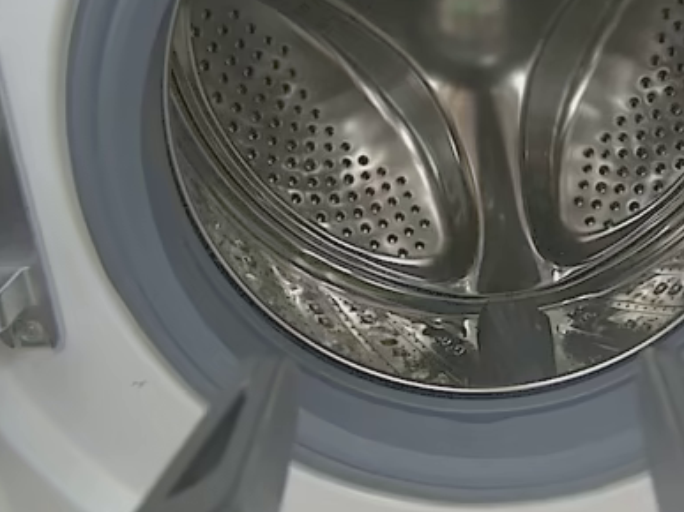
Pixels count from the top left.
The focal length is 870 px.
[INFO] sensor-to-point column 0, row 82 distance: 372 millimeters.
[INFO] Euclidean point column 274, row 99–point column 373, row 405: 389 millimeters.
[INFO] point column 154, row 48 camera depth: 367 millimeters.
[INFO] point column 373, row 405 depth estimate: 469 millimeters.
